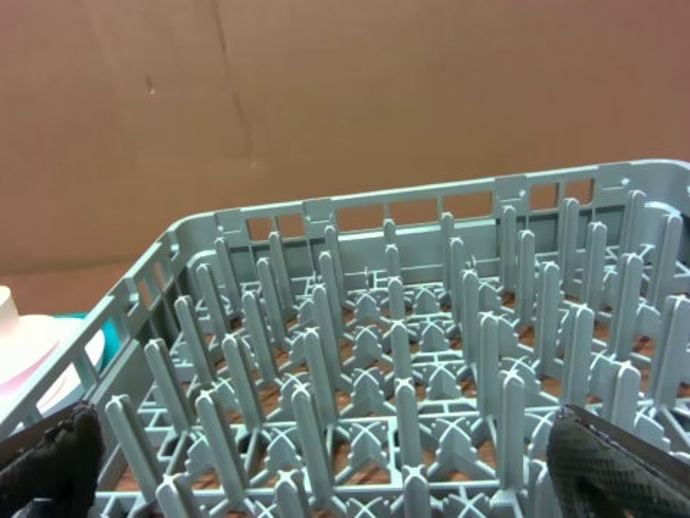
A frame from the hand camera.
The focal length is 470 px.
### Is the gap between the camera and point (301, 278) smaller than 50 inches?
yes

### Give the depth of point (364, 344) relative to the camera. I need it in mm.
374 millimetres

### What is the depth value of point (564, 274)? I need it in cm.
44.5 centimetres

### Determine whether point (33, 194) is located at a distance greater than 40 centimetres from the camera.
yes

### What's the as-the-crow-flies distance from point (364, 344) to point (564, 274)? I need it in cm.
21.0 centimetres

